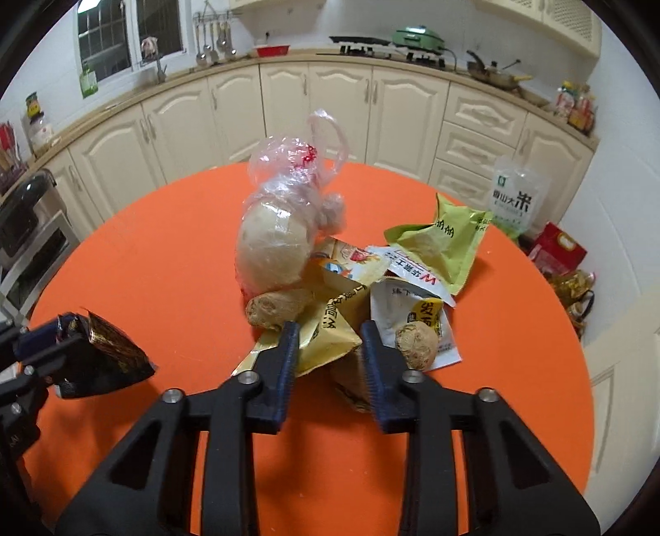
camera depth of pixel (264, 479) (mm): 93
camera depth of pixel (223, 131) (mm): 1327
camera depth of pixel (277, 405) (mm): 70
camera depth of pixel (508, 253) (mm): 198
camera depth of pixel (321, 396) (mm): 126
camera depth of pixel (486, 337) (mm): 146
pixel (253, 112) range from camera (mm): 1448
